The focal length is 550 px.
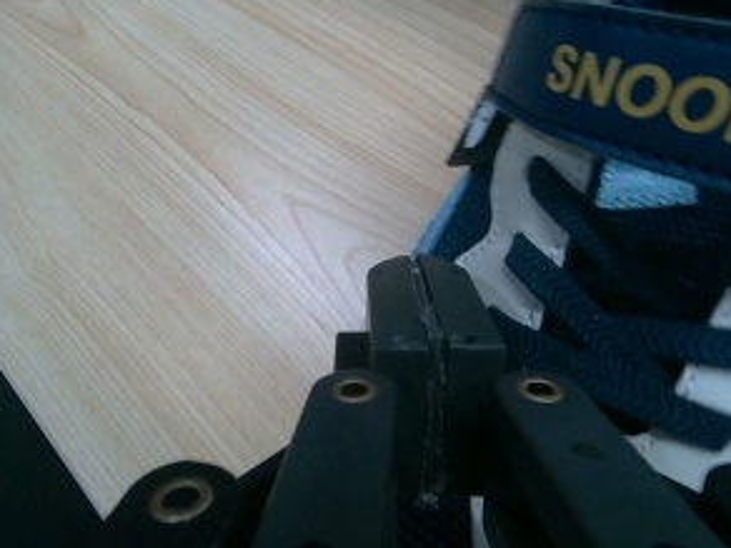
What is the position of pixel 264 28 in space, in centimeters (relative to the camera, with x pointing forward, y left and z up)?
(23.1, 4.3, 10.5)

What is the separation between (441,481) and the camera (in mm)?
79

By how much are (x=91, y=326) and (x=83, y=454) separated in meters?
0.039

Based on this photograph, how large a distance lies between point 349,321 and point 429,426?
8.4cm

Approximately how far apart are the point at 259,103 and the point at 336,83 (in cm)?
3.1

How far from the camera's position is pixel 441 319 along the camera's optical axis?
83 mm

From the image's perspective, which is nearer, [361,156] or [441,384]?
[441,384]

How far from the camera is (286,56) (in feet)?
0.725

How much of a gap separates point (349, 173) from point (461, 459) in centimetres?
12.8

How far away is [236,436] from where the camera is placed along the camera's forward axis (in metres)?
0.148

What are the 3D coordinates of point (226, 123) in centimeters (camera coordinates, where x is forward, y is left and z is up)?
(20.6, 5.3, 5.7)

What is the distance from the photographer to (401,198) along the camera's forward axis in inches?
7.21

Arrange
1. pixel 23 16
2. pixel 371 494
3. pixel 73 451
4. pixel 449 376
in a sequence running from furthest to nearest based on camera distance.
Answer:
pixel 23 16 → pixel 73 451 → pixel 449 376 → pixel 371 494

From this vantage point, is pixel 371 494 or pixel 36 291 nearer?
pixel 371 494

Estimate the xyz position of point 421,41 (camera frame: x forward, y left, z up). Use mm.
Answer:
(220, -23, 95)

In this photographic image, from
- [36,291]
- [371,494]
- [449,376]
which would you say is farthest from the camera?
[36,291]

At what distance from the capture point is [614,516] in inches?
1.97

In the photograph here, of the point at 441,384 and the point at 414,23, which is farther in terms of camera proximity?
the point at 414,23

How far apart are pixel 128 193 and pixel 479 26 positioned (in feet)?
0.502

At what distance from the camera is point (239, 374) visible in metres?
0.157

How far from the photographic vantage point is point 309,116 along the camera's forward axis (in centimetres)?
20.4

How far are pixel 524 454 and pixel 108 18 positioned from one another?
0.864ft

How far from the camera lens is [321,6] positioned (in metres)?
0.235
